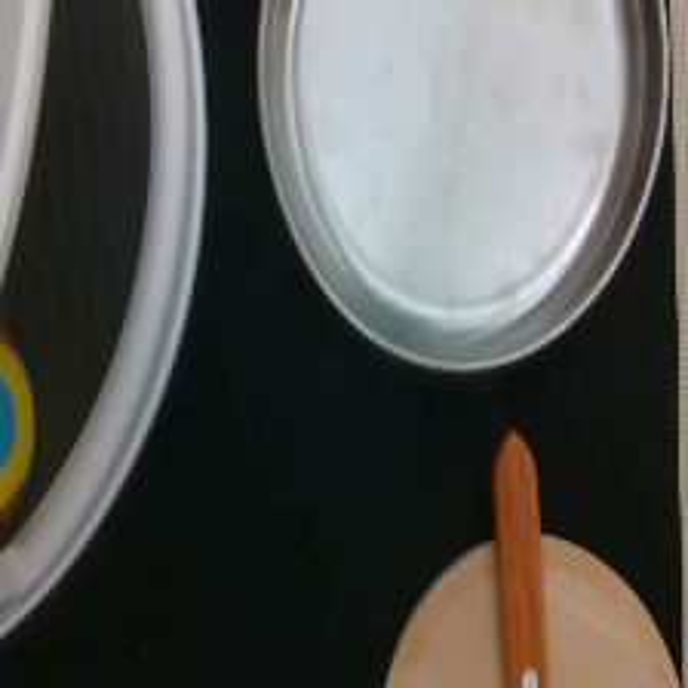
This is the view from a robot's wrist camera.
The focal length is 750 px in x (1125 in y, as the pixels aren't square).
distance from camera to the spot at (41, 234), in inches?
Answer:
12.5in
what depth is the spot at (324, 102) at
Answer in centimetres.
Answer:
32.0cm
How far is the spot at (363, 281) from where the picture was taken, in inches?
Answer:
12.5in
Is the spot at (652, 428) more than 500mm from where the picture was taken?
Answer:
no
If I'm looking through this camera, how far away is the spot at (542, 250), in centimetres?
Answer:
32.0cm
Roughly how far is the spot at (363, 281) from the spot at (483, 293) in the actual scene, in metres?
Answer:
0.051m
